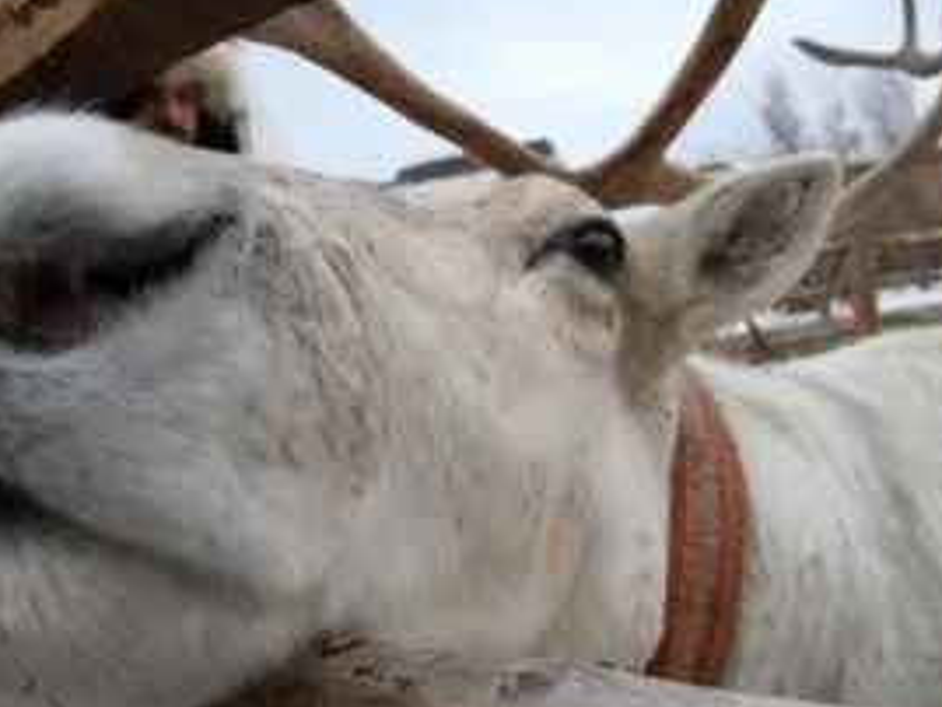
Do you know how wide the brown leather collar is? 4.0 cm.
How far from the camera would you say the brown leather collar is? 78.8 cm.
